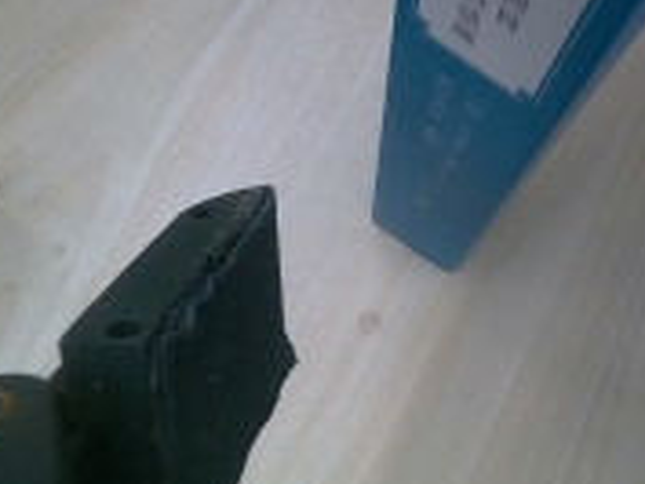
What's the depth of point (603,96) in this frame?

Roughly 23.1 centimetres

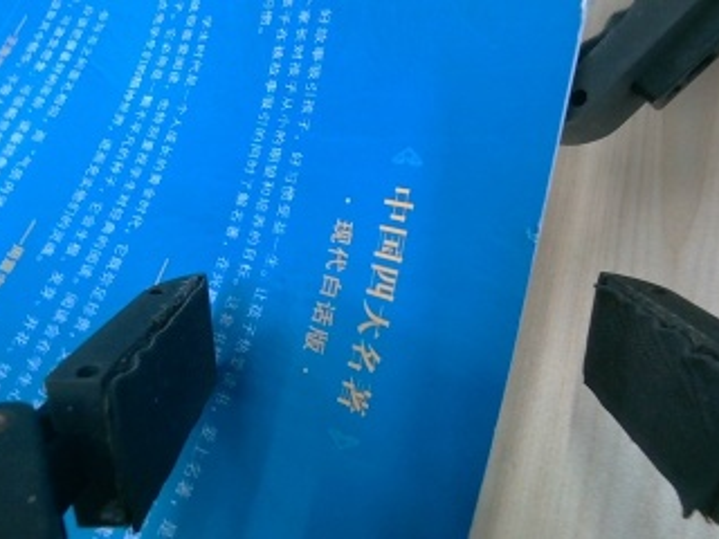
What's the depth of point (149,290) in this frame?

Roughly 8.4 centimetres

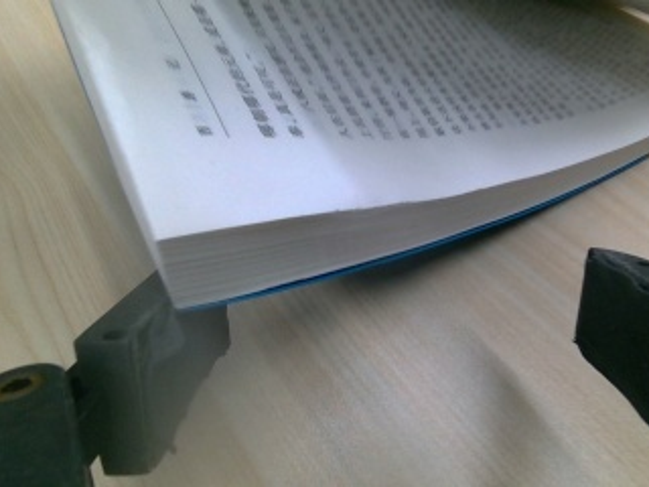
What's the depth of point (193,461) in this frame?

Roughly 11.4 centimetres

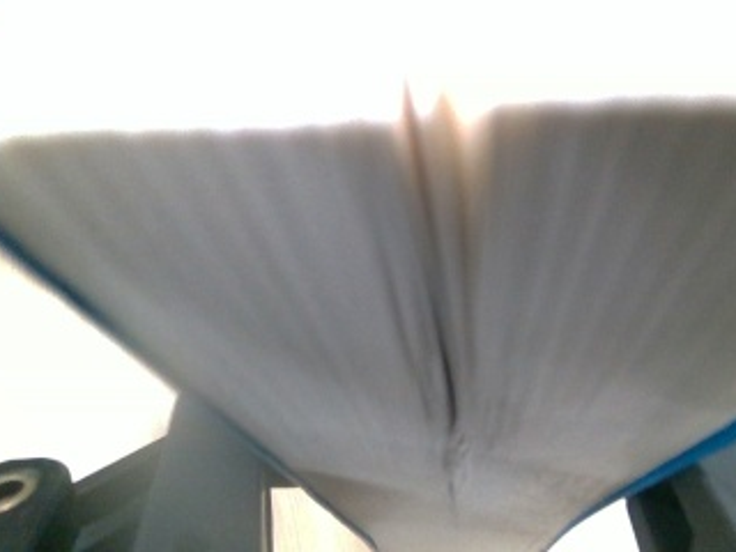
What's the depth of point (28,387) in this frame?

Roughly 28.3 centimetres

